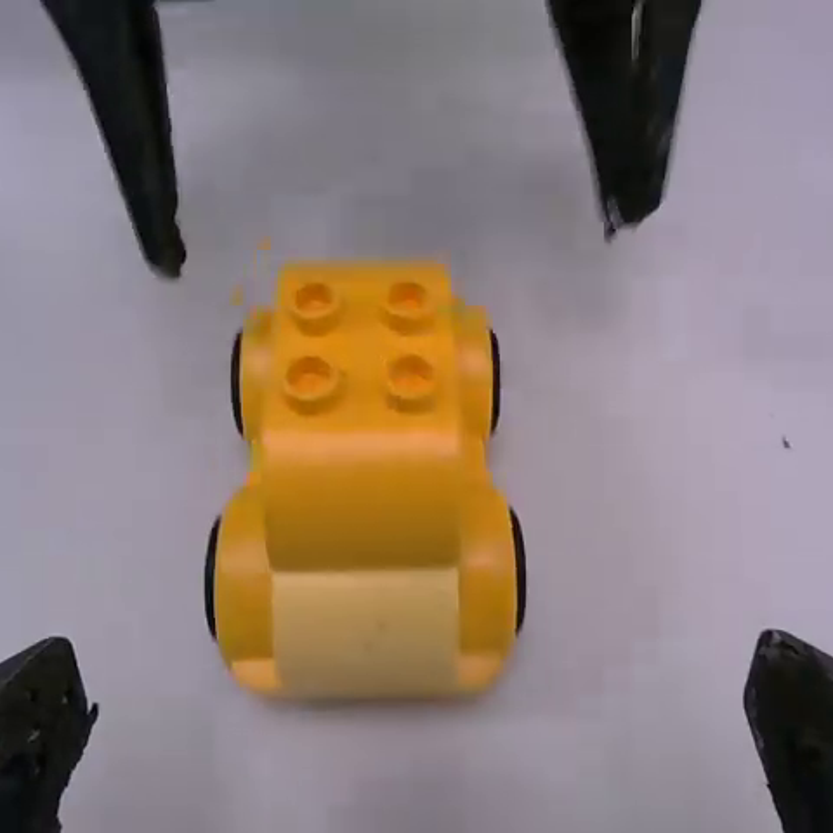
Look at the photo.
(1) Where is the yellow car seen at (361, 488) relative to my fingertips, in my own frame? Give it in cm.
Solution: Should be 0.9 cm to the left, 1.6 cm up and 2.3 cm forward.
